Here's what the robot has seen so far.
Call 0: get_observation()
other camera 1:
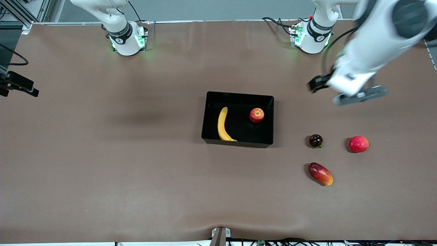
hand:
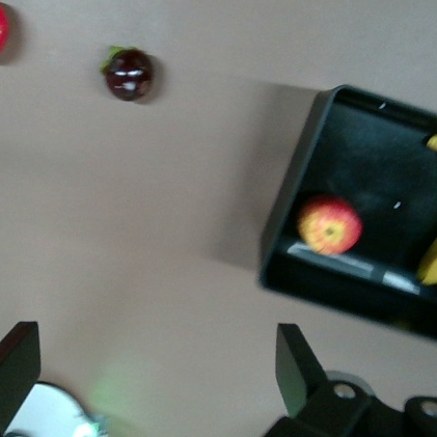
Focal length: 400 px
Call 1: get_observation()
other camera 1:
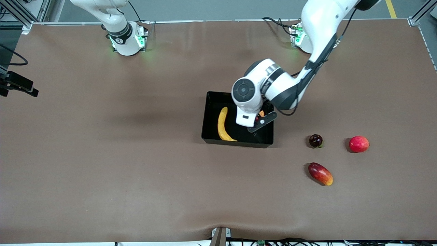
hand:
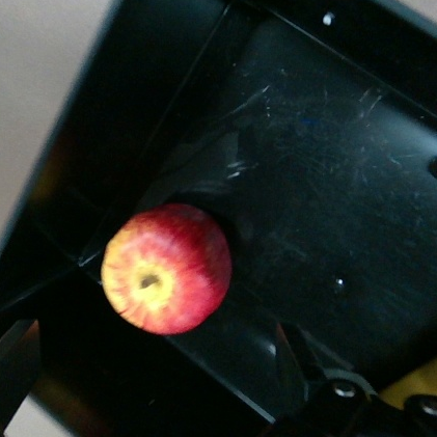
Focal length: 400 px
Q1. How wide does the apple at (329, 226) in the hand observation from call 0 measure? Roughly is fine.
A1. About 3 inches.

